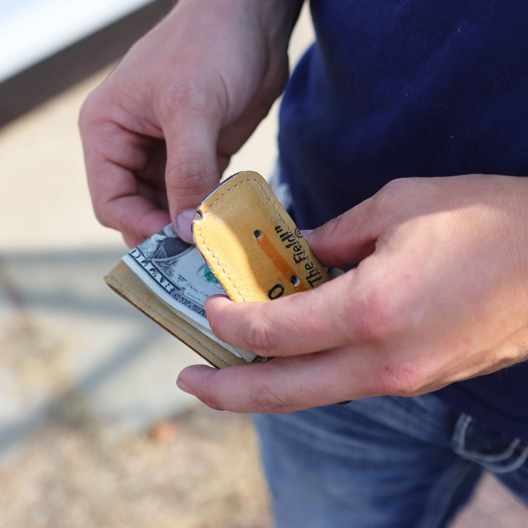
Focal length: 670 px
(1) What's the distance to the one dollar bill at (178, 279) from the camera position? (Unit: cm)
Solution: Looks like 31.7 centimetres.
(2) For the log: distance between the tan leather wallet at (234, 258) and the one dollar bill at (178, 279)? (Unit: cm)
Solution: Just about 6.0 centimetres.
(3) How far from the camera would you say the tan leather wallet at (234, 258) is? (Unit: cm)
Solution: About 26.5 centimetres.
